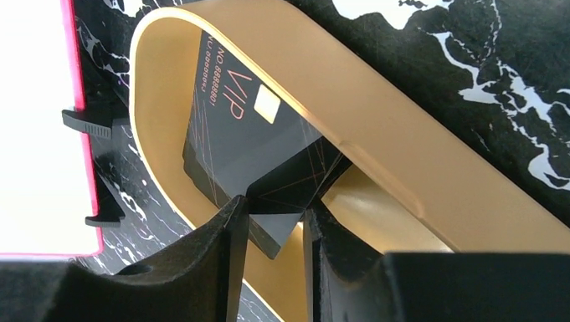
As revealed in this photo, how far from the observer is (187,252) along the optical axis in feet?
0.286

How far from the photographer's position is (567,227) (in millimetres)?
104

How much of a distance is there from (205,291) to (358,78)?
2.78 inches

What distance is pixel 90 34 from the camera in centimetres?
24.2

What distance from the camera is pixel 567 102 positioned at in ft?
0.296

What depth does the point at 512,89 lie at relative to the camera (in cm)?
9.7

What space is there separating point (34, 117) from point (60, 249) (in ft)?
0.776

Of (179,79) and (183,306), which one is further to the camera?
(179,79)

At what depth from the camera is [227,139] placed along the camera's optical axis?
0.464 ft

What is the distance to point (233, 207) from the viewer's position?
12.8 centimetres

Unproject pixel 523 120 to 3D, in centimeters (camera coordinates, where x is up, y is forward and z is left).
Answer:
(1.1, 9.9, -6.7)

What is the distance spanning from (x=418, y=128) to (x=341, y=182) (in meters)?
0.054

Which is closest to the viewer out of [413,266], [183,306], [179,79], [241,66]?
[413,266]

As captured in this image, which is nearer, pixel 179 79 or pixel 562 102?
pixel 562 102

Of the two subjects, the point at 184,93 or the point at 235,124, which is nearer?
the point at 235,124

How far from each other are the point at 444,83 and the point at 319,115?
0.045m

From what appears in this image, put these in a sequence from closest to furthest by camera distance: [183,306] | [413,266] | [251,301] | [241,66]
[413,266] < [183,306] < [241,66] < [251,301]

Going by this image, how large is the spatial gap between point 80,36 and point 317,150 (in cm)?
21.9

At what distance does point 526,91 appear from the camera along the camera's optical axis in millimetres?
95

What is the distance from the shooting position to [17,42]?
0.636 feet

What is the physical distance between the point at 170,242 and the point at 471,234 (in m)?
0.301

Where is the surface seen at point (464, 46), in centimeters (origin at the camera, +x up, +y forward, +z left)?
(3.2, 10.0, -5.0)

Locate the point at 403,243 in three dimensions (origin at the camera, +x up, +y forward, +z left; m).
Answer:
(-0.033, 0.144, -0.047)
